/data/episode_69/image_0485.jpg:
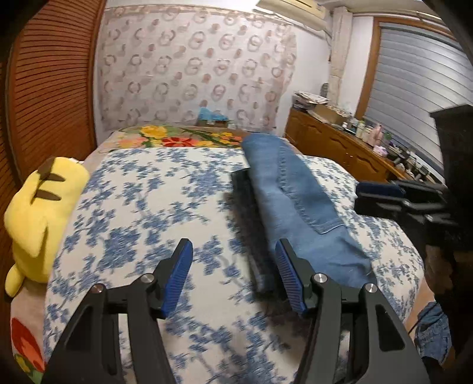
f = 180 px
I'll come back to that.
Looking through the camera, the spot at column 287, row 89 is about 6 ft away.
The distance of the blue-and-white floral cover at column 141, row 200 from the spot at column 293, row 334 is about 1 ft.
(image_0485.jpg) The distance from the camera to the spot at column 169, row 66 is 5 ft.
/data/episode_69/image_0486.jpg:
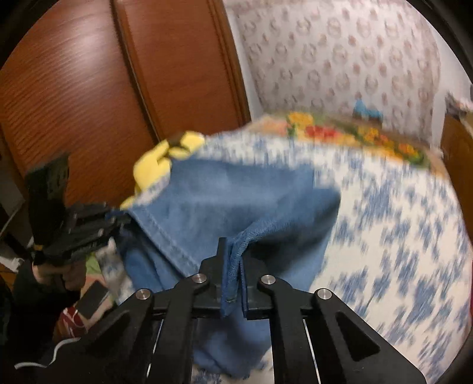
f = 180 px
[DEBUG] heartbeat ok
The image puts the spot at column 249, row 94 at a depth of 7 ft.
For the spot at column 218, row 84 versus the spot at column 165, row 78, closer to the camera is the spot at column 165, row 78.
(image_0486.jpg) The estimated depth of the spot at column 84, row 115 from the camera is 2 ft.
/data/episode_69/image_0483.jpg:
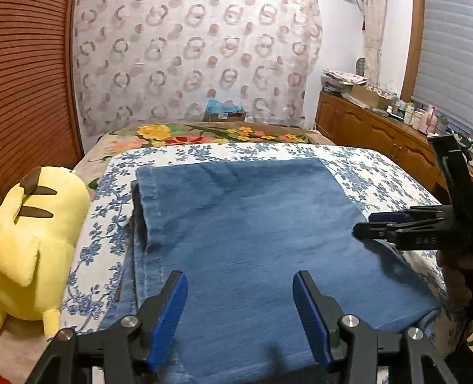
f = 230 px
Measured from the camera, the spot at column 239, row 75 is 6 ft away.
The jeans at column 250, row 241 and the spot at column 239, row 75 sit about 7 ft from each other.
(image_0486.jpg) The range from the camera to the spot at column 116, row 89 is 2 ft.
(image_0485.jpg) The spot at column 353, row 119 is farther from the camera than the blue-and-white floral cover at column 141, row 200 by 4 ft.
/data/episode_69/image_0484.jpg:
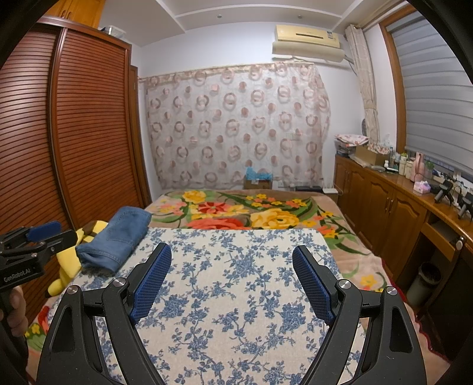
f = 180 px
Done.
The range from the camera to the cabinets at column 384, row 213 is 3 ft.
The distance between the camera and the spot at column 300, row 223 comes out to 3 ft.
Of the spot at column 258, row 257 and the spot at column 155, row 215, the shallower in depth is the spot at column 258, row 257.
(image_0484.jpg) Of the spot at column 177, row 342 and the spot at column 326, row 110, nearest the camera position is the spot at column 177, row 342.
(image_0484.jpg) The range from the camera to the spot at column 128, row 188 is 4 ft.
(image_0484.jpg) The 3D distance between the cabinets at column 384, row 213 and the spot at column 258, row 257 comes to 4 ft.
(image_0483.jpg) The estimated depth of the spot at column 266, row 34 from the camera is 6 ft.
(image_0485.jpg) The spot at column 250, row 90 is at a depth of 6 ft.
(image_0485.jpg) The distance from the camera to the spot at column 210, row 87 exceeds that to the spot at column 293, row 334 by 5 ft.
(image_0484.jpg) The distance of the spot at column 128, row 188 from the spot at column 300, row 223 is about 4 ft.
